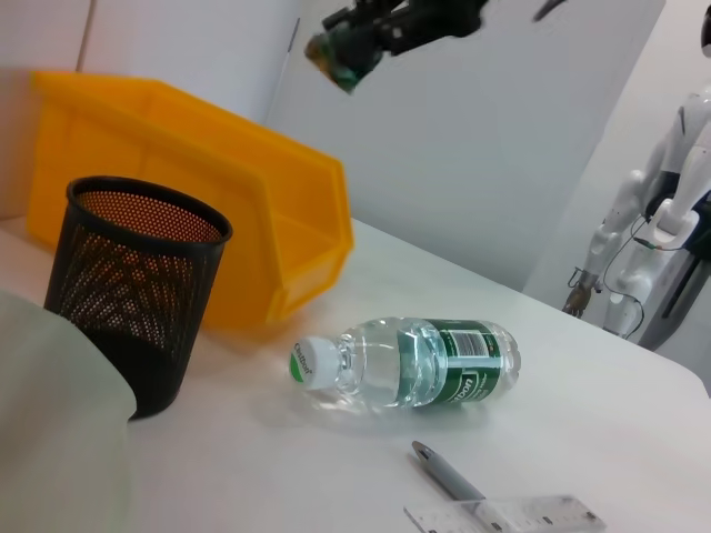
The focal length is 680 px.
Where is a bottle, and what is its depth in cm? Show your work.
Position in the image: (389, 361)
Edge pixels: (403, 407), (407, 319)
Apparent size = √((407 − 403)² + (407 − 319)²) = 88 px
Physical size ≈ 5.8 cm
Depth = focal length × physical size ÷ apparent size = 680 × 5.8 ÷ 88 = 44.8 cm
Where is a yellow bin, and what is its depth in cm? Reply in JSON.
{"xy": [104, 124], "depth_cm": 44.8}
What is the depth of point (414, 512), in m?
0.34
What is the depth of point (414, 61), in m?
0.84
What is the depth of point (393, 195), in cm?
87.9
